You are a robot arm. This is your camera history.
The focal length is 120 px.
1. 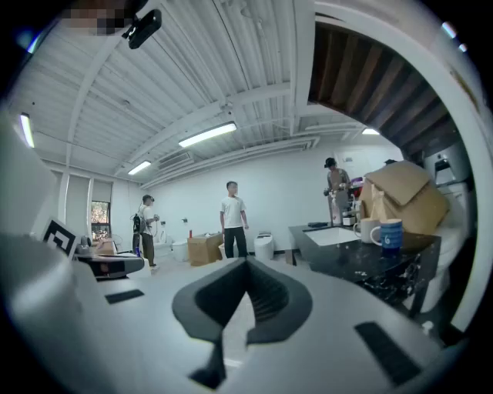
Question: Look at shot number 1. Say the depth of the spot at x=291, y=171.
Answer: Looks like 2.70 metres.

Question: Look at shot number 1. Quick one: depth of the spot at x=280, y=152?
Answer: It's roughly 2.71 metres from the lens.

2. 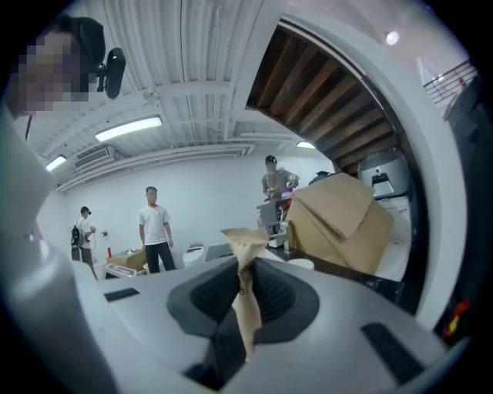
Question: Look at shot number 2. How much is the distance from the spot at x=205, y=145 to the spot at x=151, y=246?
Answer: Approximately 2.09 metres.

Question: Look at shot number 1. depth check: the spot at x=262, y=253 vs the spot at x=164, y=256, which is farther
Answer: The spot at x=164, y=256 is the more distant one.

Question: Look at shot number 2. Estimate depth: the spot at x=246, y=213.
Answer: Looks like 2.67 metres.

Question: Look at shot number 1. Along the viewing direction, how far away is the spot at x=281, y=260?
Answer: Depth: 2.17 metres.

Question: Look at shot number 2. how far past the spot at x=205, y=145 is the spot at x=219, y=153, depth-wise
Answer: by 0.37 metres

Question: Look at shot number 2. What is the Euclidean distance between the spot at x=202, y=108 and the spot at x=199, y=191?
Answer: Looks like 1.62 metres.

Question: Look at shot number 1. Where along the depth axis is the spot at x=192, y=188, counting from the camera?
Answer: That's 3.31 metres.

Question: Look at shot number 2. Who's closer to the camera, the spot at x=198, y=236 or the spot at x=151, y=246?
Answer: the spot at x=151, y=246

